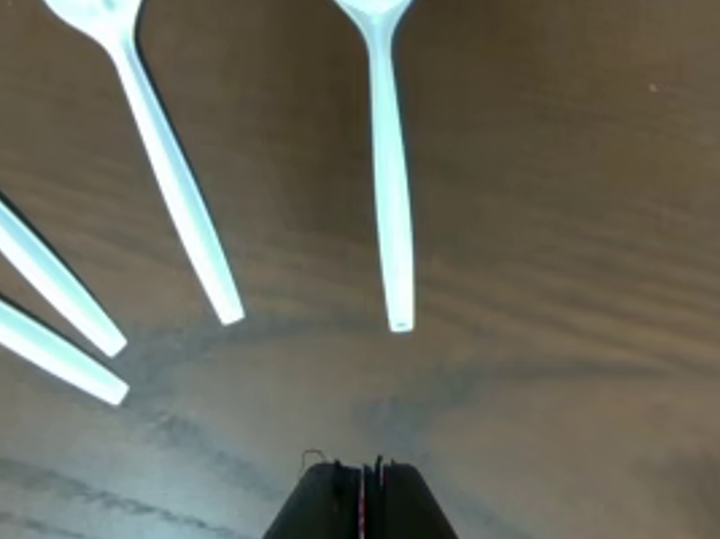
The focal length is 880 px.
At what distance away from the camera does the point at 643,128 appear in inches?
12.33

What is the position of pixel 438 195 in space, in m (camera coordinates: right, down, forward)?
(0.027, -0.026, 0.307)

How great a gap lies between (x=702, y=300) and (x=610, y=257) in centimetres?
3.7

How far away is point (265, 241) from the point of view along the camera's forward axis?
11.90 inches

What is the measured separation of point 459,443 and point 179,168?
135 mm

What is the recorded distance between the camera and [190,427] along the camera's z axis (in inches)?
11.82

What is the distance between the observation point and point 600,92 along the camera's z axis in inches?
12.28

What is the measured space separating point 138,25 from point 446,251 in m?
0.13

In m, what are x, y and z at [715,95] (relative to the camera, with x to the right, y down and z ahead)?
(0.130, -0.064, 0.316)

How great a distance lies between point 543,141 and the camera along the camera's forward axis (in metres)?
0.31

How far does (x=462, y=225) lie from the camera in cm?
30.8

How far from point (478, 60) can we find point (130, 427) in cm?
17.5

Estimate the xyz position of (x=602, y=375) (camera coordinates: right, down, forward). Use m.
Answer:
(0.085, 0.037, 0.312)

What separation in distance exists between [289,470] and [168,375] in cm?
5.2

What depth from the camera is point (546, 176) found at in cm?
31.0

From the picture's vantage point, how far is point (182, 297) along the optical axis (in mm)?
300

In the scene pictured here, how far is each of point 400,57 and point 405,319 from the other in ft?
0.30

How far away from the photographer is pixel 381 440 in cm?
30.6
